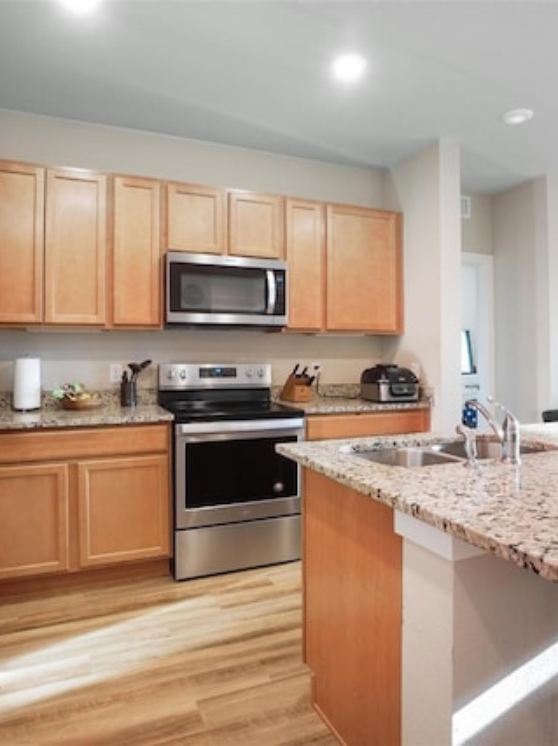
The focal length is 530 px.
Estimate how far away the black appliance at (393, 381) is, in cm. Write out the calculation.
Endpoints: (359, 383), (420, 383)
Real size ≈ 40.1 cm
Size in the image = 420 − 359 = 61 px
Distance from the camera = focal length × real size ÷ size in the image = 530 × 40.1 ÷ 61 = 348.4 cm
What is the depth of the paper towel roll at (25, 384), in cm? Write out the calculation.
Endpoints: (26, 357), (26, 411)
Real size ≈ 29.1 cm
Size in the image = 411 − 357 = 54 px
Distance from the camera = focal length × real size ÷ size in the image = 530 × 29.1 ÷ 54 = 285.6 cm
